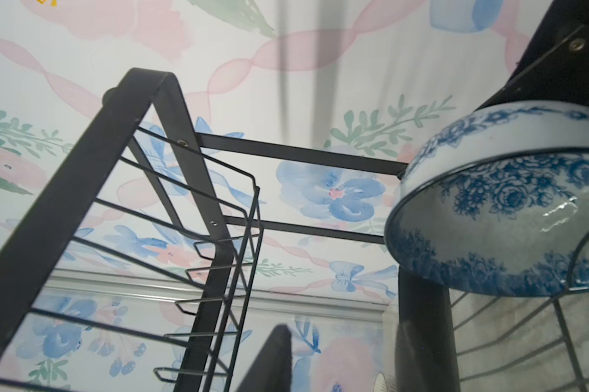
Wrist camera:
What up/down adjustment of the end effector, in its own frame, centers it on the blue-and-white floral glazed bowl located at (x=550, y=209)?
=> 2.1 centimetres down
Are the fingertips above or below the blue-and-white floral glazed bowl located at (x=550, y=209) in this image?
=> below
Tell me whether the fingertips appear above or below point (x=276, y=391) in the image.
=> above
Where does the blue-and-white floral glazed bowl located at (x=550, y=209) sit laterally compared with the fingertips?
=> 11.4 centimetres right
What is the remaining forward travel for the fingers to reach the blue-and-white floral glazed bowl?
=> about 8.7 centimetres
